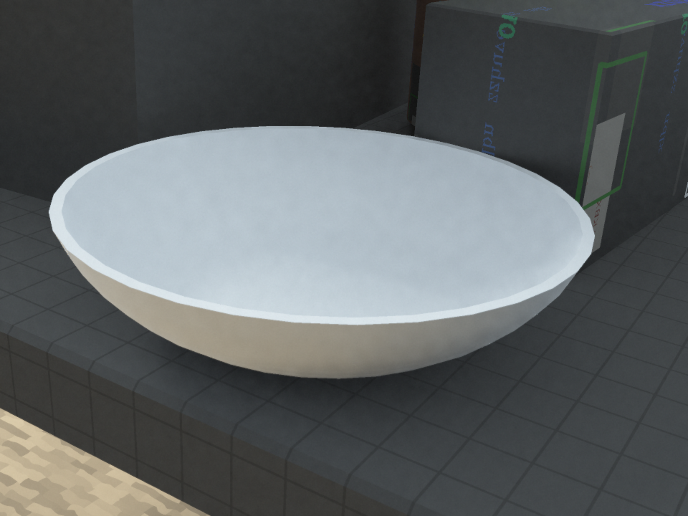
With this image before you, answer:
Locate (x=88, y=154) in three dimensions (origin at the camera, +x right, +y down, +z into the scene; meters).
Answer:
(-0.087, -0.035, 0.300)

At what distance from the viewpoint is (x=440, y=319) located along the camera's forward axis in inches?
6.99

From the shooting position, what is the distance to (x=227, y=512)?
20.8cm

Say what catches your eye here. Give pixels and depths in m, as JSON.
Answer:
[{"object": "bowl", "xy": [320, 246], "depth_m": 0.284}]

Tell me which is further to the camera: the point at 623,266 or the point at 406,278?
the point at 623,266

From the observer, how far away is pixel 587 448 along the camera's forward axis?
0.649ft

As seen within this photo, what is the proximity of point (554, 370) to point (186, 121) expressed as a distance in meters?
0.156

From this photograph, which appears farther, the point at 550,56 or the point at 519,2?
the point at 519,2

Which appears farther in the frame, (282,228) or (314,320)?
(282,228)

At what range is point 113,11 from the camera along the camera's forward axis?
0.274 meters

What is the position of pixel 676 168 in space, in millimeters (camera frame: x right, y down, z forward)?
(126, -34, 335)

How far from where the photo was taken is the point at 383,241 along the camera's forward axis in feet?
0.931

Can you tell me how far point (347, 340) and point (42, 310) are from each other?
0.348 ft

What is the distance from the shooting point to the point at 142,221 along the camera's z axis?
0.853 feet

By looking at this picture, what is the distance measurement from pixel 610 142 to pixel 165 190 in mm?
138

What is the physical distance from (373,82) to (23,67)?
7.28 inches

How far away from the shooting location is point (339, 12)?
38.8 centimetres

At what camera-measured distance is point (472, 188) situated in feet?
0.921
